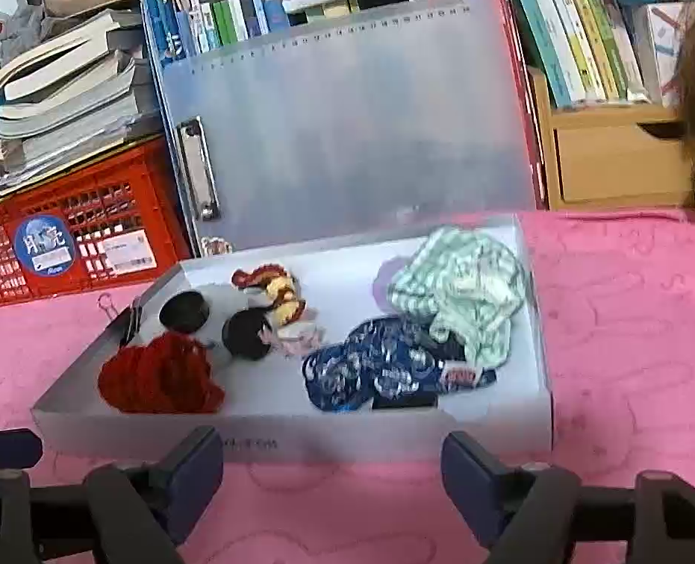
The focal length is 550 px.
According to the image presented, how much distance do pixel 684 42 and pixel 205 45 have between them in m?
0.44

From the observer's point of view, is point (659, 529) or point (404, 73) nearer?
point (659, 529)

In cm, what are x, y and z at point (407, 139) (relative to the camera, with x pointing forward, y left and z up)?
(48.5, -5.3, 12.8)

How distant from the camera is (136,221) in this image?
55.8cm

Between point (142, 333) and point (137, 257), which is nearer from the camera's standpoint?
point (142, 333)

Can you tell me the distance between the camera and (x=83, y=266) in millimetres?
598

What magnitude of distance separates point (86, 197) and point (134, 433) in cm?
36.9

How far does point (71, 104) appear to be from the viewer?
50.5 centimetres

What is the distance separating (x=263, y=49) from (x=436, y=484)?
404 millimetres

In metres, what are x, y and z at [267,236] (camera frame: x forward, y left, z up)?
(0.527, 0.076, 0.043)

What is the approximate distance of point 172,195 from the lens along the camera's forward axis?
0.56 meters

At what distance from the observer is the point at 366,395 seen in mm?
272

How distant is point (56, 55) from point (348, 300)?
399 mm

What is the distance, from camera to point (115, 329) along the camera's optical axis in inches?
15.74

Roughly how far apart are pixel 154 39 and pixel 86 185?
172mm

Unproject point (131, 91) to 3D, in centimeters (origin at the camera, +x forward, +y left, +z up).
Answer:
(49.3, 21.0, 18.8)

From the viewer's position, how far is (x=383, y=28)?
45.5 centimetres

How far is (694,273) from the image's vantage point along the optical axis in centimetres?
33.7

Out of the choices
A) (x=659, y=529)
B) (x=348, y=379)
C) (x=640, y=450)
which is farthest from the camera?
(x=348, y=379)

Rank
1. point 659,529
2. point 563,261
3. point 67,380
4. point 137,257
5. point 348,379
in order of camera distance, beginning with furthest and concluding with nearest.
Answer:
point 137,257
point 563,261
point 67,380
point 348,379
point 659,529

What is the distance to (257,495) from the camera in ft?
0.82

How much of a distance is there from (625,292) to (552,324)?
6.3 cm

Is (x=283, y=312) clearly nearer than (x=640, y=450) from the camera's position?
No
